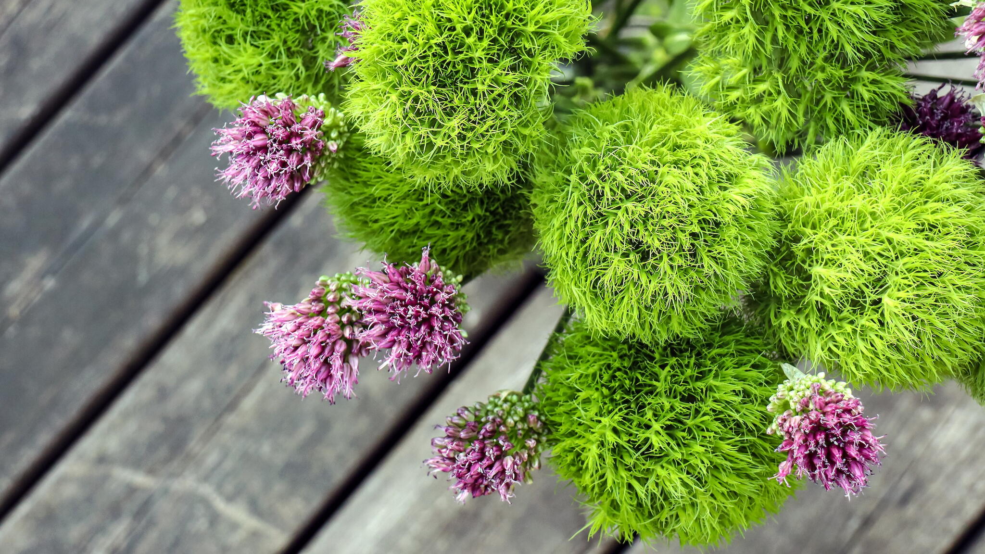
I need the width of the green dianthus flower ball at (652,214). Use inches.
2.6
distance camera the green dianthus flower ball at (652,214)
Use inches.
7.0
